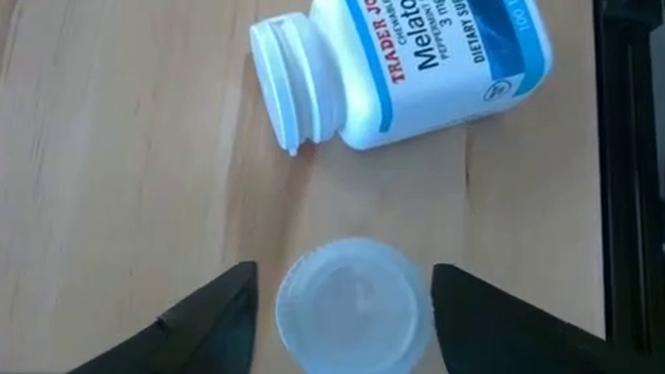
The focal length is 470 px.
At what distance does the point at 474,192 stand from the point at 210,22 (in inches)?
4.50

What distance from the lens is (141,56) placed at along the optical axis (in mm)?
165

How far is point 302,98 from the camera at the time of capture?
13.3 centimetres

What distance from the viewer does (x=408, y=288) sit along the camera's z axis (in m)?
0.096

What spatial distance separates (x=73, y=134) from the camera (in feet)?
0.513

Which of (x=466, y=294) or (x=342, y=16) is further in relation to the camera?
(x=342, y=16)

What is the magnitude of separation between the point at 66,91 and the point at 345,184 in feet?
0.338

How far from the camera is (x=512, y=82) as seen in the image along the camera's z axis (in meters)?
0.138

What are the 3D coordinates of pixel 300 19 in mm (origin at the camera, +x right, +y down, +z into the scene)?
(-9, -48, 136)

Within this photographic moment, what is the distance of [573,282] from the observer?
0.166 metres

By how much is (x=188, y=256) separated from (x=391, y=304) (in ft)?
0.273

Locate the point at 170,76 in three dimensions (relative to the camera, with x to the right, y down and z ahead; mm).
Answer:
(-58, -39, 165)

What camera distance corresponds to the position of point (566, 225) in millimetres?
170

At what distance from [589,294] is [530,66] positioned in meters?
0.085

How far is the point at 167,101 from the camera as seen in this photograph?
163 mm

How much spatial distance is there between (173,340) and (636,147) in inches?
7.05

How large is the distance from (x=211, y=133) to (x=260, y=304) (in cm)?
6.2

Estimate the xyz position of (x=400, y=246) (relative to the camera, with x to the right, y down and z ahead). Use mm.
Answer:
(23, 21, 161)

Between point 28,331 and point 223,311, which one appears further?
point 28,331

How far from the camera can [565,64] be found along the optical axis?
184mm

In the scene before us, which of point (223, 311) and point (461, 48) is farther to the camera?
point (461, 48)

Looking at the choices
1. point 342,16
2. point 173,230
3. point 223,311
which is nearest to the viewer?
point 223,311

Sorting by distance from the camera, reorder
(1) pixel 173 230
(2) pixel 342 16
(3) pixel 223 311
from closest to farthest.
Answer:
(3) pixel 223 311 < (2) pixel 342 16 < (1) pixel 173 230
